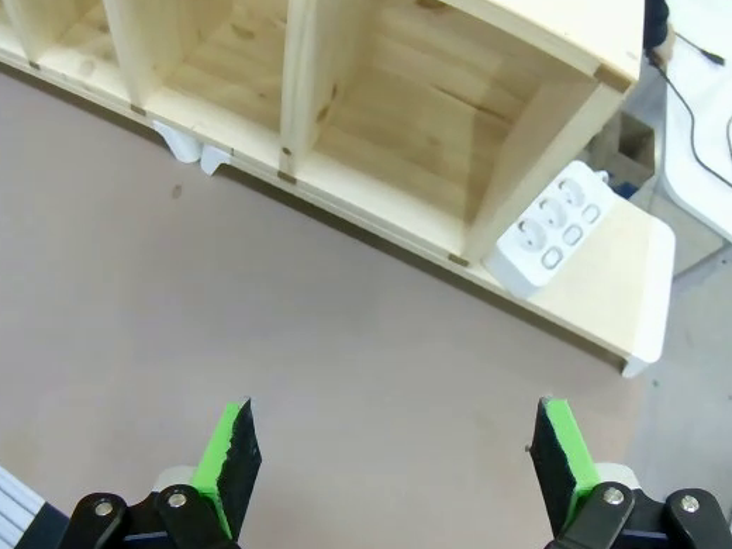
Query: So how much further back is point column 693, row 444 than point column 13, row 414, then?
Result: approx. 106.8 cm
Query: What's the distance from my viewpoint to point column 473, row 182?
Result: approx. 52.3 cm
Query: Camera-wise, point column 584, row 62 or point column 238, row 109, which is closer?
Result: point column 584, row 62
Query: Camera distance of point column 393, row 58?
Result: approx. 53.2 cm
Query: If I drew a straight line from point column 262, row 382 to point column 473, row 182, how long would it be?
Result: approx. 29.6 cm
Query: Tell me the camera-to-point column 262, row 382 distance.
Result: approx. 48.0 cm
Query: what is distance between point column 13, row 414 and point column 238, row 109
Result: approx. 39.7 cm
